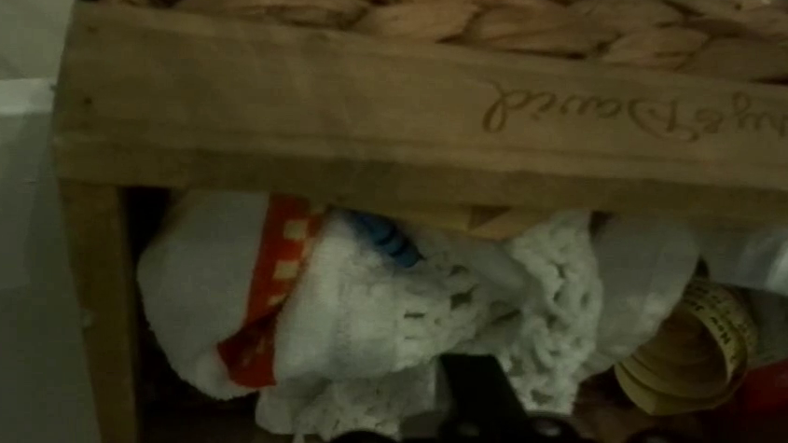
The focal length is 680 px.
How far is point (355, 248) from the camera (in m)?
0.206
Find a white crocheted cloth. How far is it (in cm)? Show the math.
Location: (367, 354)
Opposite edges: (278, 326), (596, 324)
Span in the image = √((596 − 278)² + (326 − 324)²) = 318 px
Physical span ≈ 9.4 cm
Depth = focal length × physical span / span in the image = 680 × 9.4 / 318 = 20.1 cm
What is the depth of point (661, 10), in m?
0.209
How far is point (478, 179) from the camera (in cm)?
14.3
